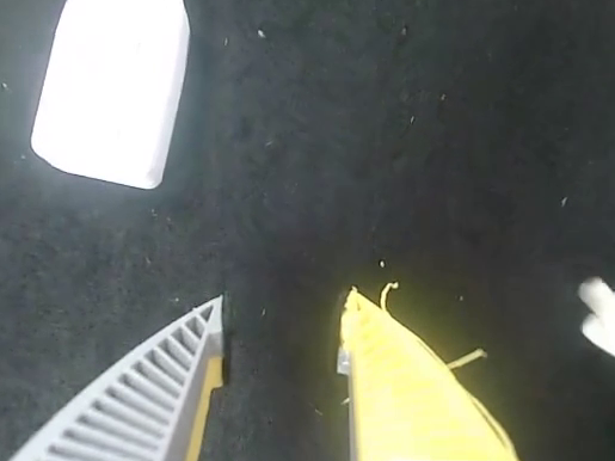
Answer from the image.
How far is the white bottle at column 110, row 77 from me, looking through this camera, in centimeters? I'd estimate 13.1 centimeters.
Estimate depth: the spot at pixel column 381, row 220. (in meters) 0.158 meters.
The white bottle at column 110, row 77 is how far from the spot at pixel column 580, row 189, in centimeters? It's about 13.5 centimeters.
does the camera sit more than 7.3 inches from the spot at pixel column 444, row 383 No
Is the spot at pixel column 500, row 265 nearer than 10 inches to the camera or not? Yes
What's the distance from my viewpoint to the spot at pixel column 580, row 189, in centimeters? The depth is 16.4 centimeters.
